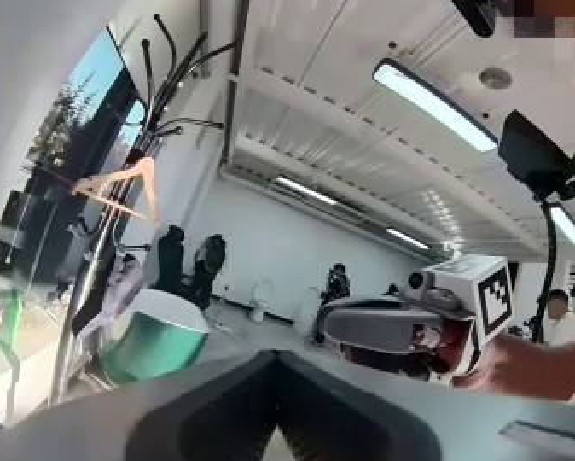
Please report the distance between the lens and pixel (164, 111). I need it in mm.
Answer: 661 mm
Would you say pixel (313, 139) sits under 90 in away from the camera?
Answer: No
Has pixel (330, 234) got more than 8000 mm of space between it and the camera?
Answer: No
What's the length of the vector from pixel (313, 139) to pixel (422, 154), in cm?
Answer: 135.9 cm
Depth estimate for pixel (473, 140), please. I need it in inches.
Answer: 67.3 in
